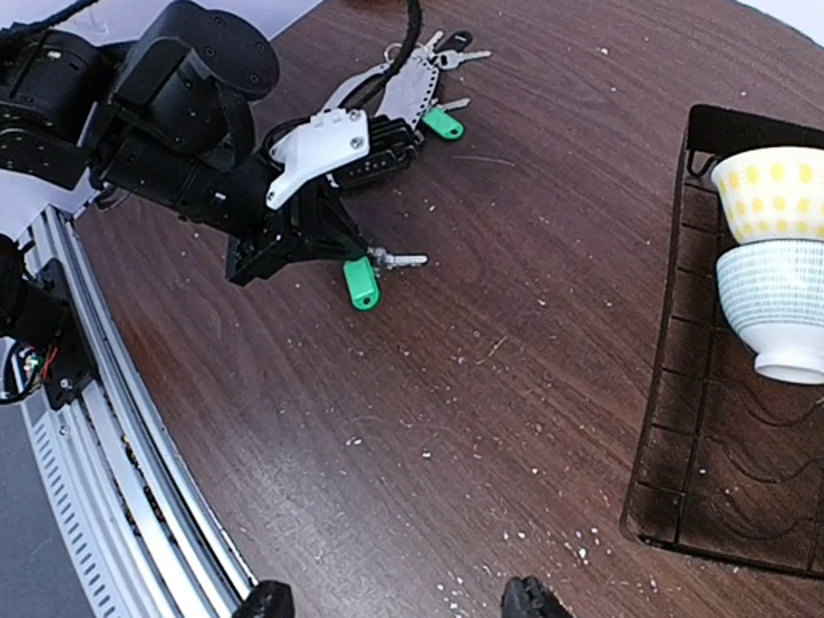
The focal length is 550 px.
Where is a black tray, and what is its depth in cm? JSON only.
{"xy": [767, 474], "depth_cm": 26.7}
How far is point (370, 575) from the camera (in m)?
0.331
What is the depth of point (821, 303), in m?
0.214
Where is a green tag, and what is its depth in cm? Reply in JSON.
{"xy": [360, 279], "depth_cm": 41.6}
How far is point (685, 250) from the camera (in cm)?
34.5
